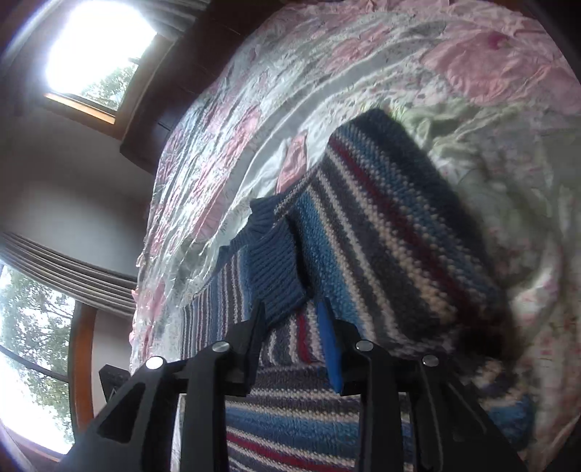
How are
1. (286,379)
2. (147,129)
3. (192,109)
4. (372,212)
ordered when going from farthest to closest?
(147,129) → (192,109) → (286,379) → (372,212)

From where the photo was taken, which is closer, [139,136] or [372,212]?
[372,212]

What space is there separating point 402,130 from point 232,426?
1.132 ft

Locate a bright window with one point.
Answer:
(98, 55)

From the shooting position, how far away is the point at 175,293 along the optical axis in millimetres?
553

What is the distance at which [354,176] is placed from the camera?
14.4 cm

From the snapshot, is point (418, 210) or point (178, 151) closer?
point (418, 210)

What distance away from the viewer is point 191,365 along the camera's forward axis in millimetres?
67

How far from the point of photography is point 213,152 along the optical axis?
0.683 meters

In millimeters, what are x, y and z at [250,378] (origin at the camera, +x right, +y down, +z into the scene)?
(-15, 47, 70)

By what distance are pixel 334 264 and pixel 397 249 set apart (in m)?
0.055

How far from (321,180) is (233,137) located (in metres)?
0.502

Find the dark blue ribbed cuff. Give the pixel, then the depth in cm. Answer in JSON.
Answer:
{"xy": [276, 272], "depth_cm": 20.9}

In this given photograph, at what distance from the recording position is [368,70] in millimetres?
191

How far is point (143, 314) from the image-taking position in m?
0.797

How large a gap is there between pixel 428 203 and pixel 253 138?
13.79 inches

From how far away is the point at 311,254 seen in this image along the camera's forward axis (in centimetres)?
18.3

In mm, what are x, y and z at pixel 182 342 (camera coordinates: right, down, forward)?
(-231, 205, 409)

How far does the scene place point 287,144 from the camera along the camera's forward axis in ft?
0.995
